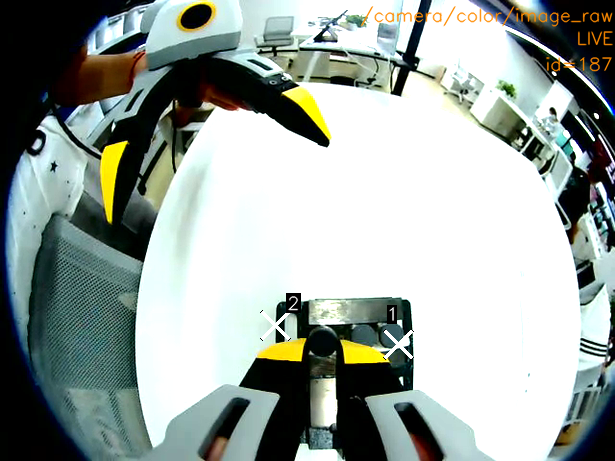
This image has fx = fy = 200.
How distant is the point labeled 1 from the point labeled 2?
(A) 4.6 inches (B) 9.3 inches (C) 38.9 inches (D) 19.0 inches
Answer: (A) 4.6 inches
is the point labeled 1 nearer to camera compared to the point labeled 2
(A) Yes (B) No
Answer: (A) Yes
